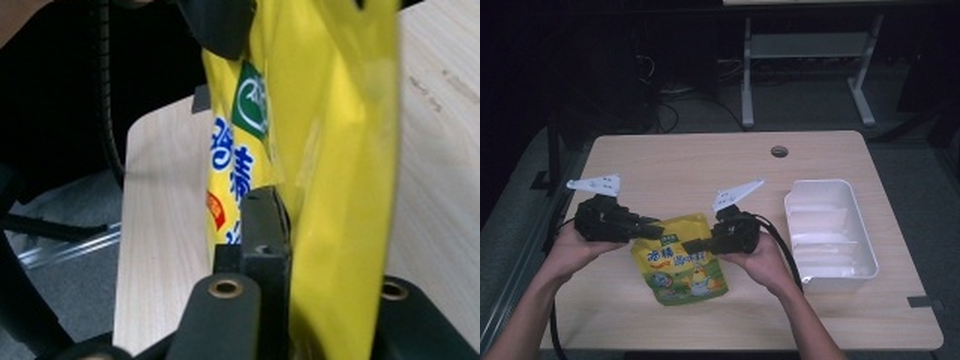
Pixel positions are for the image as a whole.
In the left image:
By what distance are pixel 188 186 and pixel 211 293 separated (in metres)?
0.28

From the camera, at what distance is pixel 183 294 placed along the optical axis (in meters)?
0.28

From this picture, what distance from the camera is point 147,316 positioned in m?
0.27

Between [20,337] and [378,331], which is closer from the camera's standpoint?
[378,331]

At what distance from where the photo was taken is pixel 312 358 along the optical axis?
0.07m

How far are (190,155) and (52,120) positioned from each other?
896 mm

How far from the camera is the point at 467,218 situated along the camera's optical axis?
243 millimetres

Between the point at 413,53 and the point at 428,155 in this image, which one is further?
the point at 413,53

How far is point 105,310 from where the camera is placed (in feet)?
3.75

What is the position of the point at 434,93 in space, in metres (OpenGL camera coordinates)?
(0.150, 0.066, -0.324)

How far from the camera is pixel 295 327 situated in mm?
76

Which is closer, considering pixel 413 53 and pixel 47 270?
pixel 413 53

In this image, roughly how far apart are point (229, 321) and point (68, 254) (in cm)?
140.8

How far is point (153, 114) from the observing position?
0.45m

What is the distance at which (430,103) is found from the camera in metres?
0.32

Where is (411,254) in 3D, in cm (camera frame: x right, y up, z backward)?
(9.8, -4.3, -23.9)

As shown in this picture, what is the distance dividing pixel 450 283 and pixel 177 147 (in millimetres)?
257

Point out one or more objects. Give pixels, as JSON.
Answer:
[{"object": "pouch", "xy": [335, 151]}]
